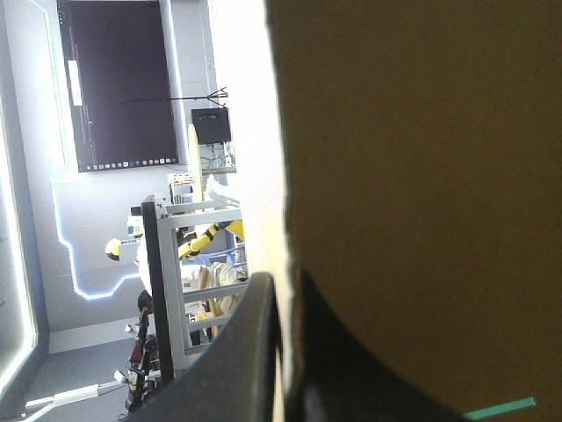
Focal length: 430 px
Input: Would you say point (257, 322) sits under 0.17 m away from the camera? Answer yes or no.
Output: yes
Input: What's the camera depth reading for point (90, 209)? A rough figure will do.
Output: 2.3 m
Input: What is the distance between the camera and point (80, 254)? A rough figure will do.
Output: 2.3 m
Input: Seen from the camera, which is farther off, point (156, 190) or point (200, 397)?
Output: point (156, 190)
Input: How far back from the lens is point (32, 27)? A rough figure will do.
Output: 2.1 m
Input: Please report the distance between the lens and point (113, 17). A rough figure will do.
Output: 2.3 m
